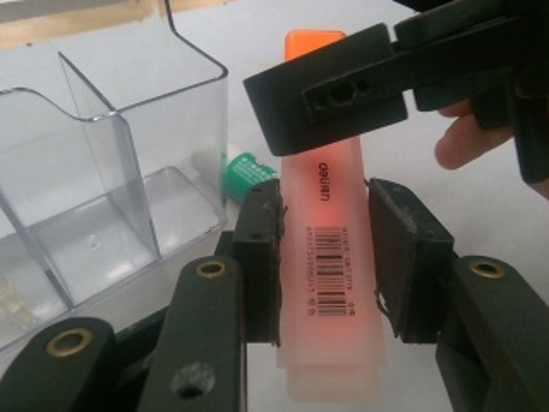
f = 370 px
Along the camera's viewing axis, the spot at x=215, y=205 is 18.7 cm out.
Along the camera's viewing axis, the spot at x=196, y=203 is 17.4 cm out.
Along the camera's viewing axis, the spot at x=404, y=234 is 7.6 cm out.
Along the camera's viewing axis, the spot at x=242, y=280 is 7.2 cm out.
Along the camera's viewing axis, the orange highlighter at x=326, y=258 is 8.3 cm out.
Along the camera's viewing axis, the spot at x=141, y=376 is 6.4 cm out.
